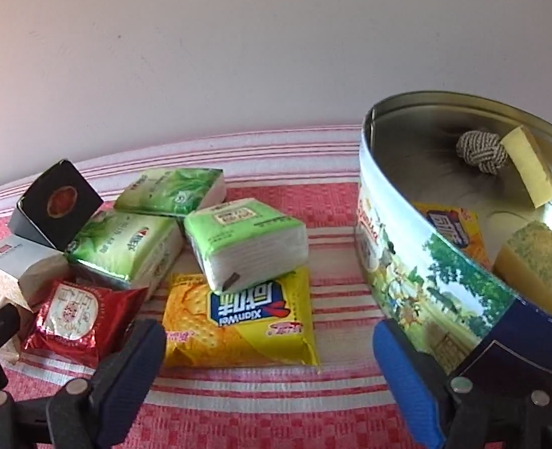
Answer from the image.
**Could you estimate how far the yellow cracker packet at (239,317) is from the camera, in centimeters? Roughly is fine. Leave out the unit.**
13

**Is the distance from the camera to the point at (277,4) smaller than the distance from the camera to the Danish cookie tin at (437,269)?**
No

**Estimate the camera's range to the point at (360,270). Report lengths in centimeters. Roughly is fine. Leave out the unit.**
17

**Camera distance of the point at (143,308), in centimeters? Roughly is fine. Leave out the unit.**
16

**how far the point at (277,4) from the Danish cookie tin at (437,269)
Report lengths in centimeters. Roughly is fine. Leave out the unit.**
27

